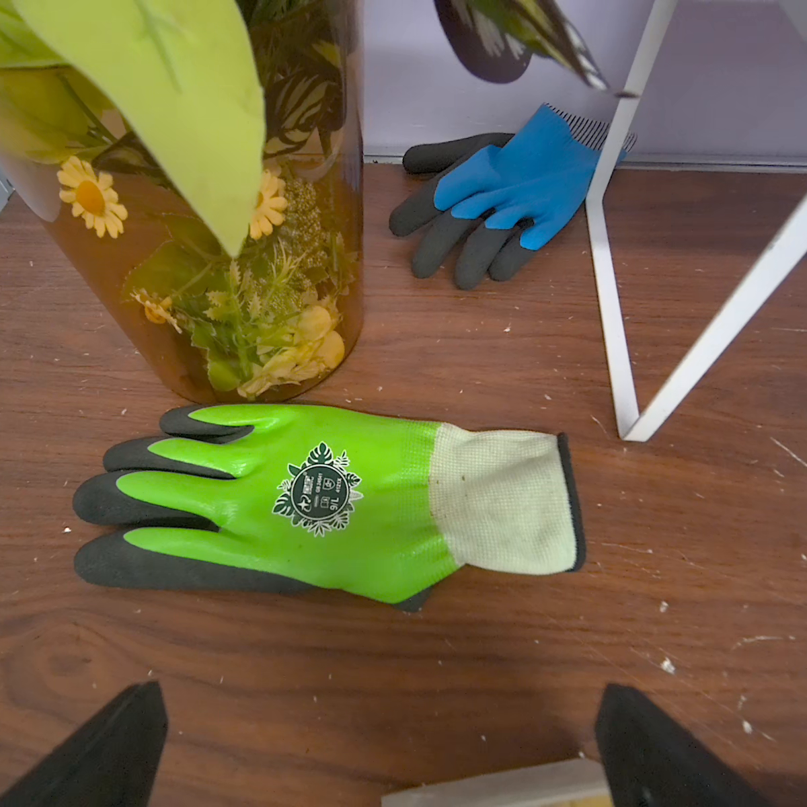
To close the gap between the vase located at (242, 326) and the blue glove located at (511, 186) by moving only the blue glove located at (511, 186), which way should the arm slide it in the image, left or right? left
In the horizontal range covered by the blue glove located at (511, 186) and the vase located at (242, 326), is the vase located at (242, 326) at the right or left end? left
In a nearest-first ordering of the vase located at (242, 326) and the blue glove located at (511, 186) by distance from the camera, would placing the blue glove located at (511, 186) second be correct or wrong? correct
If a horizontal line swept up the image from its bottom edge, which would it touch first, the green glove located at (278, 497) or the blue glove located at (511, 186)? the green glove
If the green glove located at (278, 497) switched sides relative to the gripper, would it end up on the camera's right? yes
